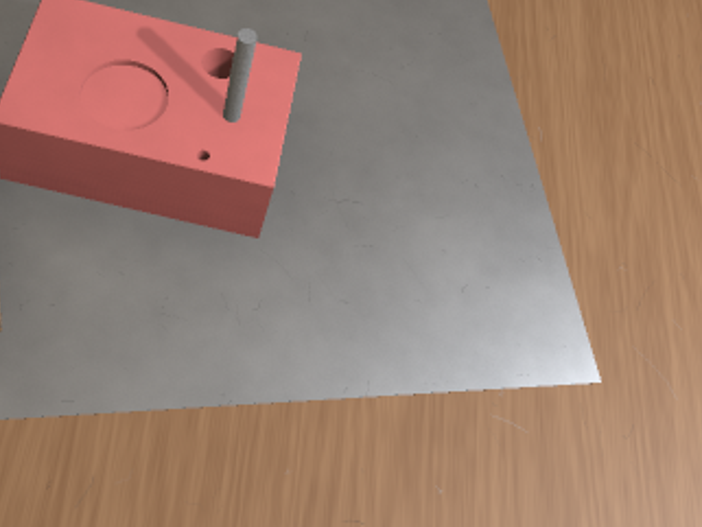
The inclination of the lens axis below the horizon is 59°.
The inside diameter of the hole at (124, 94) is 4 centimetres.
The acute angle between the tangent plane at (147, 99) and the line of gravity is 90°.
